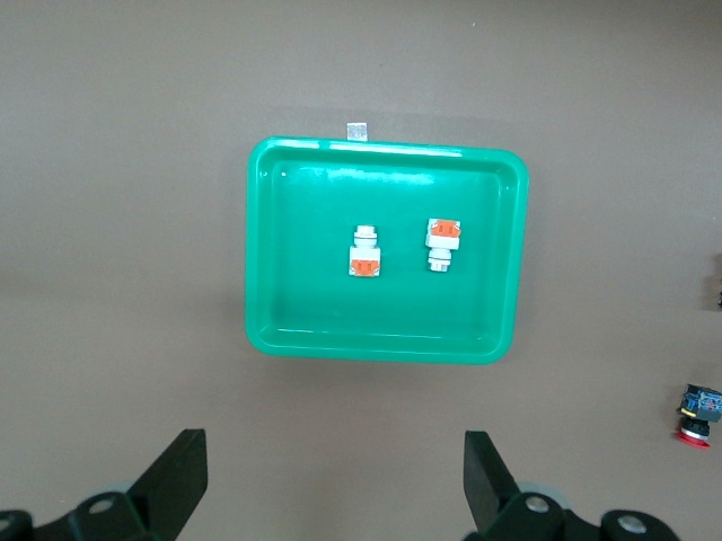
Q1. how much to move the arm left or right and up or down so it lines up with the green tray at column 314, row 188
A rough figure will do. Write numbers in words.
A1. Left by two inches, up by five inches

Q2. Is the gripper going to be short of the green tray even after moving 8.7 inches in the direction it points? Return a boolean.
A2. True

